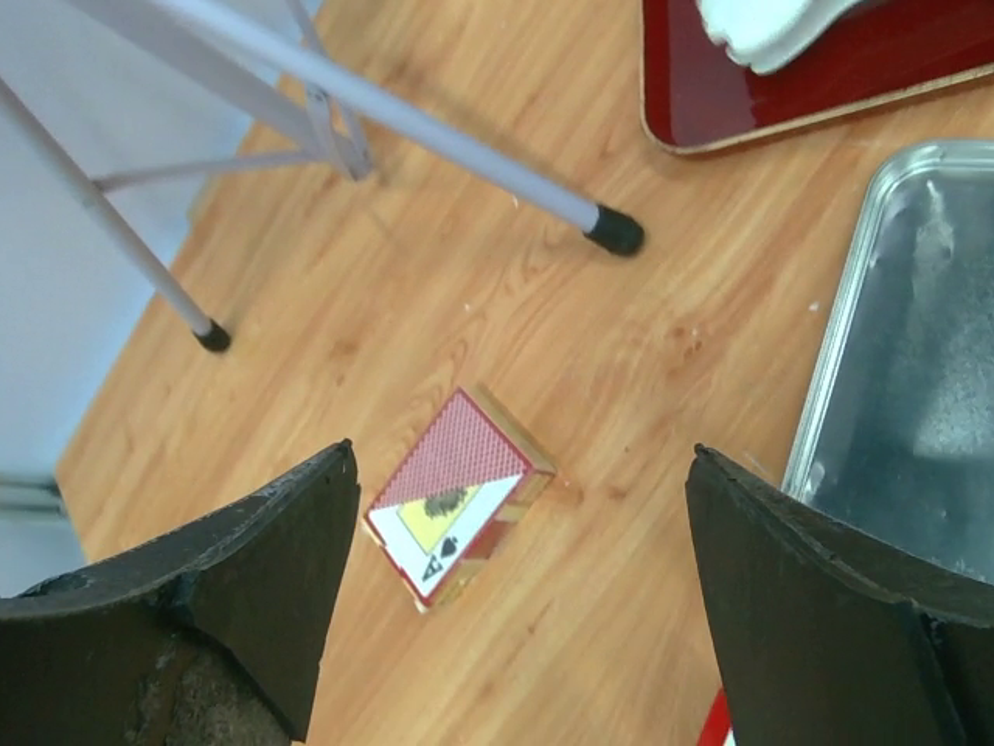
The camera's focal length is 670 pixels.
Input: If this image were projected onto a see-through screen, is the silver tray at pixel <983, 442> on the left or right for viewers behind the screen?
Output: Left
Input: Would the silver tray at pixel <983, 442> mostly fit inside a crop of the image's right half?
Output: Yes
